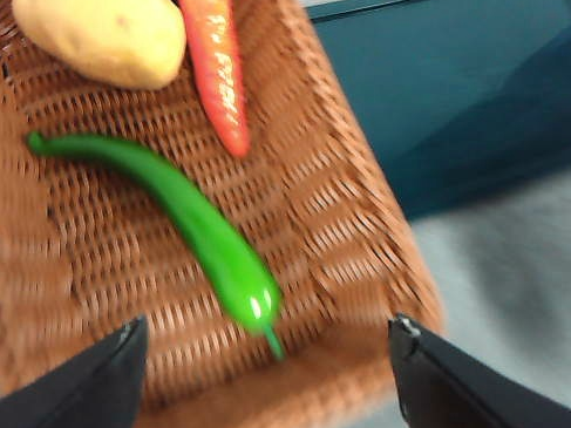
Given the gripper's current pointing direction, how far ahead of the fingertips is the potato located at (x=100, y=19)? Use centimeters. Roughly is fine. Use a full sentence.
The axial distance from the jaws to the potato located at (x=100, y=19) is 18 centimeters.
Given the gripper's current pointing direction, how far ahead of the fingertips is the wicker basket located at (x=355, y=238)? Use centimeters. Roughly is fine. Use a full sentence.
The axial distance from the jaws to the wicker basket located at (x=355, y=238) is 15 centimeters.
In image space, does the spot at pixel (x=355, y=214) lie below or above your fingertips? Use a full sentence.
In the shot, the spot at pixel (x=355, y=214) is above the fingertips.
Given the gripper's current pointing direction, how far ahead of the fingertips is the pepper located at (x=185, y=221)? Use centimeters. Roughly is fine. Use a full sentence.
The axial distance from the jaws to the pepper located at (x=185, y=221) is 15 centimeters.
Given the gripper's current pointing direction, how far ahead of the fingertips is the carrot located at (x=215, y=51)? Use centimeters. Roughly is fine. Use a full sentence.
The axial distance from the jaws to the carrot located at (x=215, y=51) is 20 centimeters.
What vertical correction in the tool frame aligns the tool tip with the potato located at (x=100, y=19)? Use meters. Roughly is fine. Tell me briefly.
You'd move 0.07 meters up.
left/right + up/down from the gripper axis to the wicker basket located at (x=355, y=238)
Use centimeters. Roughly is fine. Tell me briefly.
You'd move 5 centimeters to the right and 3 centimeters down.
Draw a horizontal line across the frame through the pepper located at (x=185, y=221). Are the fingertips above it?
No.
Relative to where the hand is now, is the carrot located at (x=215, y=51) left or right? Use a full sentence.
To grasp the carrot located at (x=215, y=51), the jaws have to slide left.
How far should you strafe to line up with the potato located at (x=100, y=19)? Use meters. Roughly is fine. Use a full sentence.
With respect to the gripper tips, the lateral displacement of the potato located at (x=100, y=19) is 0.09 meters to the left.
